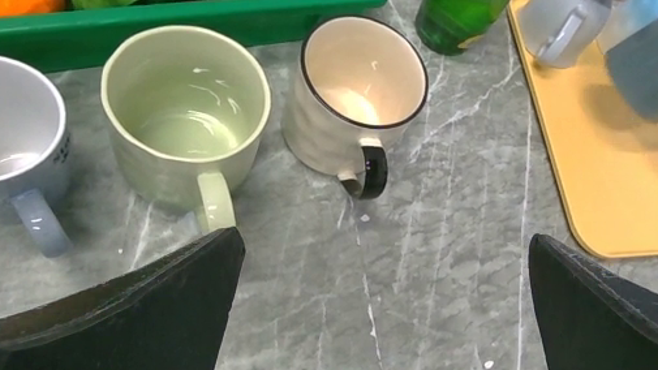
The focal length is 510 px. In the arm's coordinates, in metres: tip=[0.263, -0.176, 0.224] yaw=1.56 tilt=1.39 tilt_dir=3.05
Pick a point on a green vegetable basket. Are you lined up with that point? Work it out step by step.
Green vegetable basket: at (76, 39)
Spot straight below the gripper: (258, 355)
Gap right in the picture ≈ -0.145 m
Gap up in the picture ≈ 0.171 m
Picture right, in the arm's axes = (cos(yaw), sin(yaw)) = (cos(1.56), sin(1.56)) = (0.011, 1.000)
Picture up, in the arm's axes = (-sin(yaw), cos(yaw)) = (-1.000, 0.011)
Move = gap right * picture right + gap up * picture up = -0.145 * (0.011, 1.000) + 0.171 * (-1.000, 0.011) = (-0.173, -0.143) m
New position = tip + move = (0.263, -0.176) + (-0.173, -0.143) = (0.090, -0.319) m
Distance to move = sqrt((-0.173)^2 + (-0.143)^2) = 0.224 m
Lined up (within 0.02 m)? 0.224 >= 0.02, so no
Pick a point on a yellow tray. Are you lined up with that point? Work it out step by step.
Yellow tray: at (641, 192)
Spot straight below the gripper: (258, 355)
Gap right in the picture ≈ 0.354 m
Gap up in the picture ≈ 0.185 m
Picture right, in the arm's axes = (cos(yaw), sin(yaw)) = (cos(1.56), sin(1.56)) = (0.011, 1.000)
Picture up, in the arm's axes = (-sin(yaw), cos(yaw)) = (-1.000, 0.011)
Move = gap right * picture right + gap up * picture up = 0.354 * (0.011, 1.000) + 0.185 * (-1.000, 0.011) = (-0.181, 0.356) m
New position = tip + move = (0.263, -0.176) + (-0.181, 0.356) = (0.082, 0.180) m
Distance to move = sqrt((-0.181)^2 + 0.356^2) = 0.399 m
Lined up (within 0.02 m)? 0.399 >= 0.02, so no
